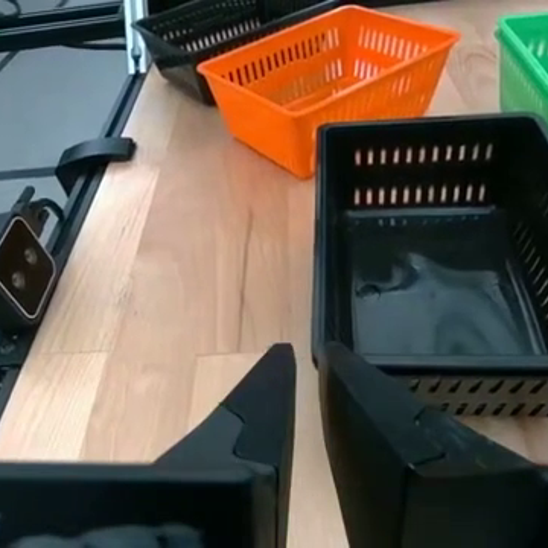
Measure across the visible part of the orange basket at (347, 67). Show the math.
True size ≈ 15.7 cm
Edge pixels: (232, 131), (435, 27)
Apparent size = sqrt((435 - 232)^2 + (131 - 27)^2) = 228 px
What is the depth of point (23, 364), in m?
0.25
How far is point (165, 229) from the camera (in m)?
0.31
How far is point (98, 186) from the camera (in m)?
0.36
